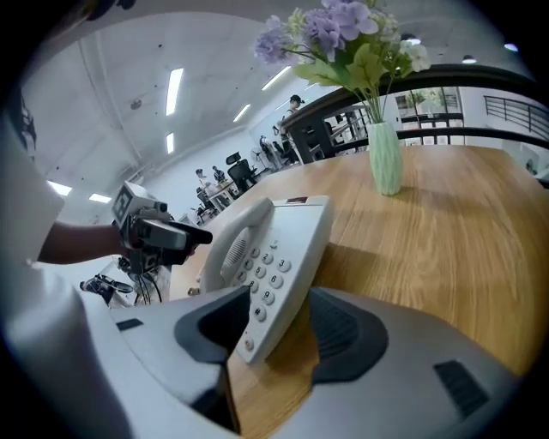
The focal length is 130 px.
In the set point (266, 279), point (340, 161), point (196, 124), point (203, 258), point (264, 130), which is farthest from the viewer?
point (264, 130)

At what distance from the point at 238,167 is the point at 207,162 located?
319.4 cm

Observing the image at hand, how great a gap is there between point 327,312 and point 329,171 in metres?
0.439

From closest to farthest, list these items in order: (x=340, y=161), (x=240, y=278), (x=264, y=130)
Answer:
1. (x=240, y=278)
2. (x=340, y=161)
3. (x=264, y=130)

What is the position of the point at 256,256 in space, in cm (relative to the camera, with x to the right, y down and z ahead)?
(-2.6, 4.6, 17.0)

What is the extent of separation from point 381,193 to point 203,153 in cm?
576.3

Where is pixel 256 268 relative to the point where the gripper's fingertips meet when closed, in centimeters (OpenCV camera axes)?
(-1.8, 0.5, 4.9)

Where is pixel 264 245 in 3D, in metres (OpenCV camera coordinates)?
(-0.016, 0.032, 0.175)

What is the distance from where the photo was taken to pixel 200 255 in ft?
1.332

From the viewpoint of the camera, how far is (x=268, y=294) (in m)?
0.124

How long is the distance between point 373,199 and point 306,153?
23.36 inches

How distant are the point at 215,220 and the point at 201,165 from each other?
16.390 ft

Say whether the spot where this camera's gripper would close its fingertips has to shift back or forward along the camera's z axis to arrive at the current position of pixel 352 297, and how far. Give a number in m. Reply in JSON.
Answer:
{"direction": "back", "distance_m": 0.038}

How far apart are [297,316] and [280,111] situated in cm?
589.7

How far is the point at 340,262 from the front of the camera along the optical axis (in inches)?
6.19

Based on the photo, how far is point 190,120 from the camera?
3090 millimetres

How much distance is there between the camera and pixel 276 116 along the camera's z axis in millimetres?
4250

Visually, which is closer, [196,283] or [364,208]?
[364,208]

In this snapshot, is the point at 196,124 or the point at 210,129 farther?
the point at 210,129

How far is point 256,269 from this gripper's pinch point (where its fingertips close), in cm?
5.3

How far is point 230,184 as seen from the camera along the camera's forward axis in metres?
2.602

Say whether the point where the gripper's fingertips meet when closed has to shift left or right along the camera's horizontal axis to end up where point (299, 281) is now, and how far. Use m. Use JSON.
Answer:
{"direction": "right", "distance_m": 0.030}

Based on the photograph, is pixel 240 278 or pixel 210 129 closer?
pixel 240 278

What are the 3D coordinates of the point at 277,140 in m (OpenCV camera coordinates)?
(0.039, -3.380, 4.787)

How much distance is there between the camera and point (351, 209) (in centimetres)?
22.2

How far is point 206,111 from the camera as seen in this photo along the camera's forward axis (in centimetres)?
319.9

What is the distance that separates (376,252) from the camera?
139 millimetres
